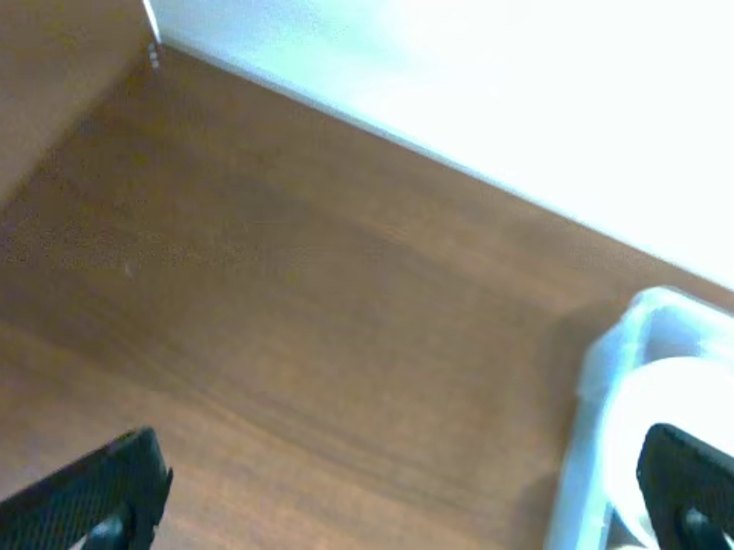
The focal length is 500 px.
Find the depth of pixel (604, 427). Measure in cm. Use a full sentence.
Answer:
The range from the camera to pixel (604, 427) is 46.9 centimetres.
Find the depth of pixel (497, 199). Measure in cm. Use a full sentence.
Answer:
The range from the camera to pixel (497, 199) is 66.8 centimetres.
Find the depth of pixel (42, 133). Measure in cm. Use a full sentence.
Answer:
The range from the camera to pixel (42, 133) is 62.5 centimetres.
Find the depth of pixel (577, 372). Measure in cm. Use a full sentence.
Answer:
The range from the camera to pixel (577, 372) is 58.0 centimetres.
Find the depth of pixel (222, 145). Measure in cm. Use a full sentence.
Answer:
The range from the camera to pixel (222, 145) is 66.5 centimetres.
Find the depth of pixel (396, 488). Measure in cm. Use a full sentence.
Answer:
The range from the camera to pixel (396, 488) is 51.6 centimetres.
